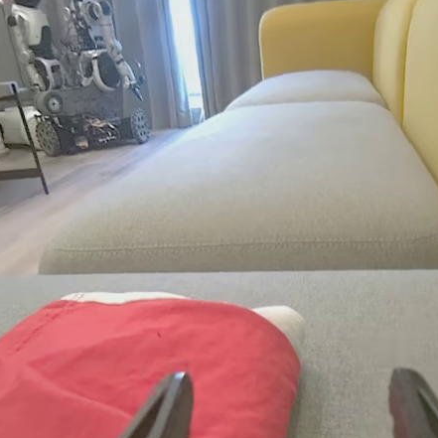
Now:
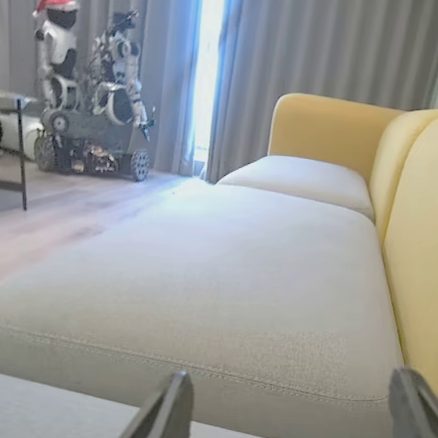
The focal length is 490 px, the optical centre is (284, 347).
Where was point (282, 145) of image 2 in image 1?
[275, 64]
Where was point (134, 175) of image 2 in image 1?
[137, 138]
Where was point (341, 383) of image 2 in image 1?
[398, 228]
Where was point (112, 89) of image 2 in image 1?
[94, 56]
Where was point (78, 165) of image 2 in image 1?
[82, 141]
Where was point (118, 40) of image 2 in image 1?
[87, 3]
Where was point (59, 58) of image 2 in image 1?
[35, 39]
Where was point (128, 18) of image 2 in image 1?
out of view
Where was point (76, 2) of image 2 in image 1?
out of view
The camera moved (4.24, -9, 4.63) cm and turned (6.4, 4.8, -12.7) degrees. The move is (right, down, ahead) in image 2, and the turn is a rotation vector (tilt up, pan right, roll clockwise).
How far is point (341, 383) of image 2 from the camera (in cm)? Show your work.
Same point in image 1: (398, 228)
Lens distortion: small
Corrected for the turn = (398, 228) rotated by (-6.4, -4.8, 12.7) degrees = (371, 308)
Parallax in y = 308 − 383 = -75 px
Pixels from centre = 308 − 347 = -39 px
Depth = (focal length × move down − pixels from centre × move ahead) ÷ parallax = (490 × (-9) − (-39) × 4.63) ÷ (-75) = (-4410 − (-180.57)) ÷ (-75) = -4229.43 ÷ (-75) = 56.4 cm
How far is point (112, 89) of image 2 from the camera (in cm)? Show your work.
Same point in image 1: (94, 56)
Lens distortion: small
Corrected for the turn = (94, 56) rotated by (-6.4, -4.8, 12.7) degrees = (121, 81)
Parallax in x = 121 − 112 = 9 px, too small to triangulate
Depth by eye ≈ 307.1 cm
